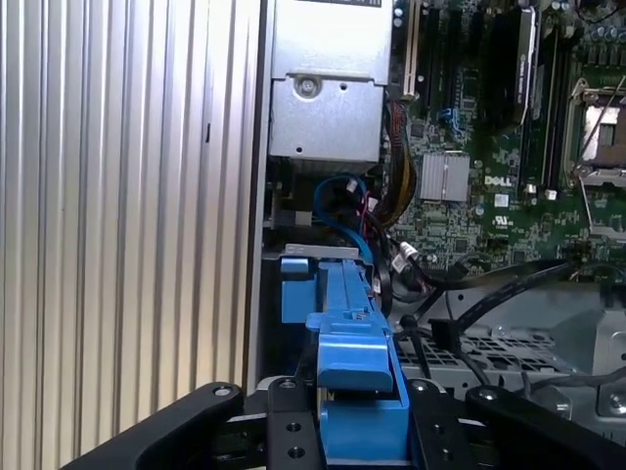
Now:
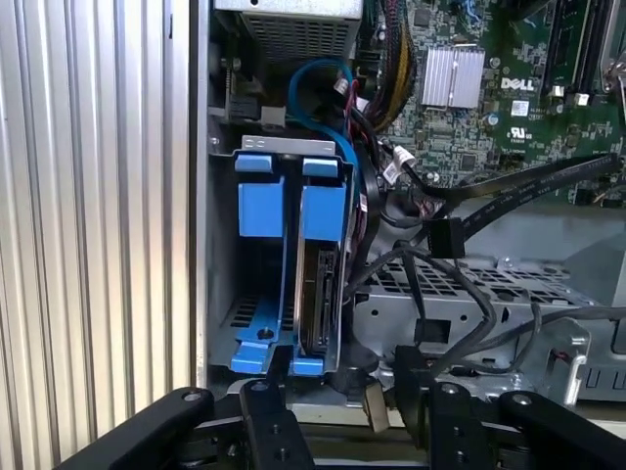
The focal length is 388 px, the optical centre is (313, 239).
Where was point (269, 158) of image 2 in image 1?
[306, 261]
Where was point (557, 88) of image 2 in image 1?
[530, 186]
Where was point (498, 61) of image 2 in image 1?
[481, 163]
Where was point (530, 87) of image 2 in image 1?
[508, 183]
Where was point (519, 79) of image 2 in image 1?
[499, 177]
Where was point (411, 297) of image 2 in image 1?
[419, 367]
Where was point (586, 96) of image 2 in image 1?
[554, 192]
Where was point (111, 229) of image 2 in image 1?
[147, 304]
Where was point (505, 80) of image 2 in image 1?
[487, 178]
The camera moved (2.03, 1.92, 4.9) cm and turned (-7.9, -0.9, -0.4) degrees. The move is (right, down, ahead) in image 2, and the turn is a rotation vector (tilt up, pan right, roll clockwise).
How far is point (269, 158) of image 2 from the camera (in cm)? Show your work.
Same point in image 1: (306, 261)
Lens distortion: small
Corrected for the turn = (306, 261) rotated by (7.9, 0.9, 0.4) degrees = (312, 207)
Disparity in y = 207 - 158 = 49 px
Pixels from centre = 207 - 239 = -32 px
Depth = (focal length * move down - pixels from centre * move ahead) / disparity = (388 * 1.92 - (-32) * 4.9) / 49 = (744.96 - (-156.8)) / 49 = 901.76 / 49 = 18.4 cm
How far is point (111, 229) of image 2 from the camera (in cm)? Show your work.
Same point in image 1: (147, 304)
Lens distortion: small
Corrected for the turn = (147, 304) rotated by (7.9, 0.9, 0.4) degrees = (156, 249)
Disparity in x = 156 - 111 = 45 px
Pixels from centre = 156 - 313 = -157 px
Depth = (focal length * move right - pixels from centre * move ahead) / disparity = (388 * 2.03 - (-157) * 4.9) / 45 = (787.64 - (-769.3)) / 45 = 1556.94 / 45 = 34.6 cm
